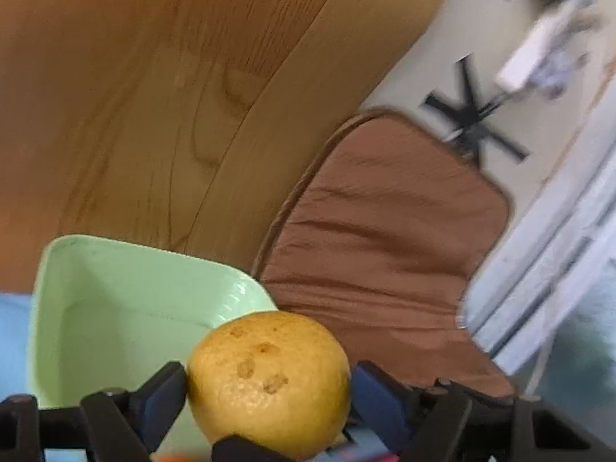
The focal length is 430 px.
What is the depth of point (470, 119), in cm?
39.7
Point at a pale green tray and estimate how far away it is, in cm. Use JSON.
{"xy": [117, 310], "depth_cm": 31.0}
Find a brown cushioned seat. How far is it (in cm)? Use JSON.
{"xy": [377, 243], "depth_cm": 43.9}
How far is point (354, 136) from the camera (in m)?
0.350
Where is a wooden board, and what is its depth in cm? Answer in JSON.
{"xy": [31, 63], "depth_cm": 21.0}
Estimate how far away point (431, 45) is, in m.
0.325
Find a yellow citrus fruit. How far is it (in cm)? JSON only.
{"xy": [298, 388], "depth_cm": 12.9}
